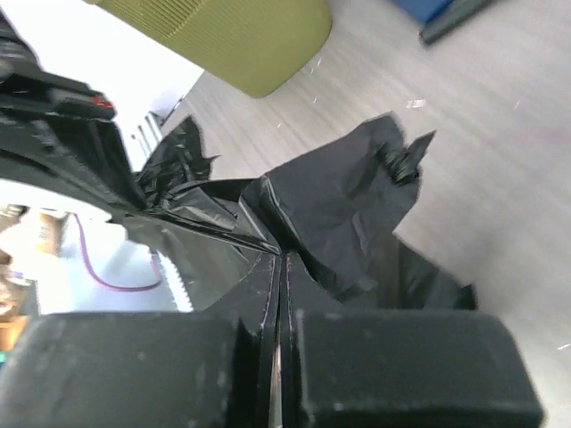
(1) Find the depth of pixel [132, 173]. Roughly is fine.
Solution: About 28 cm
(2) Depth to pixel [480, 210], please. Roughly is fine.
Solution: About 38 cm
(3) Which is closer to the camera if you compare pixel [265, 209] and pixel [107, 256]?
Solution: Pixel [265, 209]
